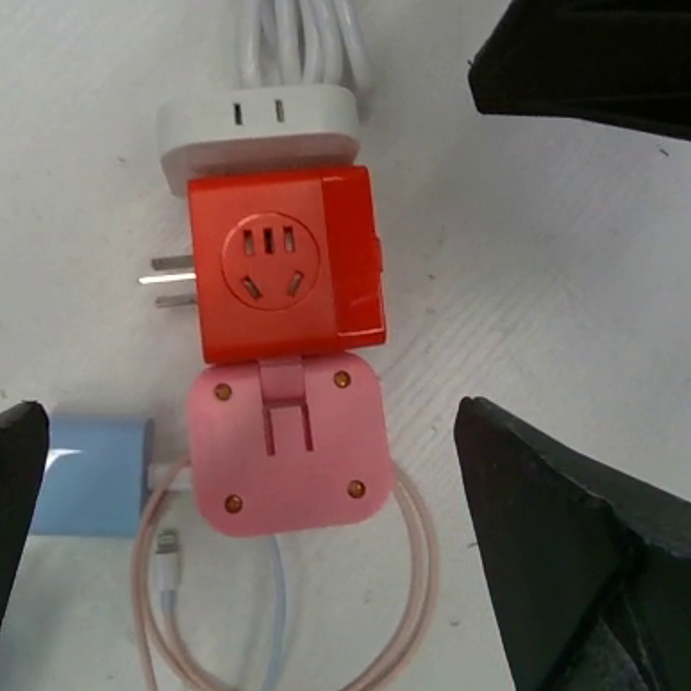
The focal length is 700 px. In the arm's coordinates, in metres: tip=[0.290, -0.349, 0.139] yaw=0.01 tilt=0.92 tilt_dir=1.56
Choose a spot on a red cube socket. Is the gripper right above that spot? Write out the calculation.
Red cube socket: pixel (284, 263)
Going straight down, the gripper lands at: (256, 389)
Error right in the image ≈ 0.008 m
Error up in the image ≈ 0.040 m
Image right, in the arm's axes = (cos(yaw), sin(yaw)) = (cos(0.01), sin(0.01)) = (1.000, 0.010)
Image up, in the arm's axes = (-sin(yaw), cos(yaw)) = (-0.010, 1.000)
Move = error right · image right + error up · image up = 0.008 · (1.000, 0.010) + 0.040 · (-0.010, 1.000) = (0.008, 0.040) m
Target = tip + move = (0.290, -0.349) + (0.008, 0.040) = (0.298, -0.309) m
Distance to move = √(0.008² + 0.040²) = 0.041 m
Lined up (within 0.02 m)? 0.041 ≥ 0.02, so no
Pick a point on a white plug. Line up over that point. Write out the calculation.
White plug: pixel (256, 133)
Going straight down, the gripper lands at: (256, 389)
Error right in the image ≈ 0.000 m
Error up in the image ≈ 0.077 m
Image right, in the arm's axes = (cos(yaw), sin(yaw)) = (cos(0.01), sin(0.01)) = (1.000, 0.010)
Image up, in the arm's axes = (-sin(yaw), cos(yaw)) = (-0.010, 1.000)
Move = error right · image right + error up · image up = 0.000 · (1.000, 0.010) + 0.077 · (-0.010, 1.000) = (-0.001, 0.077) m
Target = tip + move = (0.290, -0.349) + (-0.001, 0.077) = (0.289, -0.272) m
Distance to move = √((-0.001)² + 0.077²) = 0.077 m
Lined up before moving (within 0.02 m)? 0.077 ≥ 0.02, so no
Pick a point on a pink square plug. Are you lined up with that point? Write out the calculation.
Pink square plug: pixel (288, 443)
Going straight down, the gripper lands at: (256, 389)
Error right in the image ≈ 0.011 m
Error up in the image ≈ -0.017 m
Image right, in the arm's axes = (cos(yaw), sin(yaw)) = (cos(0.01), sin(0.01)) = (1.000, 0.010)
Image up, in the arm's axes = (-sin(yaw), cos(yaw)) = (-0.010, 1.000)
Move = error right · image right + error up · image up = 0.011 · (1.000, 0.010) + (-0.017) · (-0.010, 1.000) = (0.011, -0.017) m
Target = tip + move = (0.290, -0.349) + (0.011, -0.017) = (0.301, -0.366) m
Distance to move = √(0.011² + (-0.017)²) = 0.02025 m
Lined up (within 0.02 m)? 0.02025 ≥ 0.02, so no
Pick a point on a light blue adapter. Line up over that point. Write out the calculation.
Light blue adapter: pixel (93, 474)
Going straight down, the gripper lands at: (256, 389)
Error right in the image ≈ -0.056 m
Error up in the image ≈ -0.030 m
Image right, in the arm's axes = (cos(yaw), sin(yaw)) = (cos(0.01), sin(0.01)) = (1.000, 0.010)
Image up, in the arm's axes = (-sin(yaw), cos(yaw)) = (-0.010, 1.000)
Move = error right · image right + error up · image up = -0.056 · (1.000, 0.010) + (-0.030) · (-0.010, 1.000) = (-0.056, -0.031) m
Target = tip + move = (0.290, -0.349) + (-0.056, -0.031) = (0.234, -0.380) m
Distance to move = √((-0.056)² + (-0.031)²) = 0.064 m
Lined up before moving (within 0.02 m)? 0.064 ≥ 0.02, so no
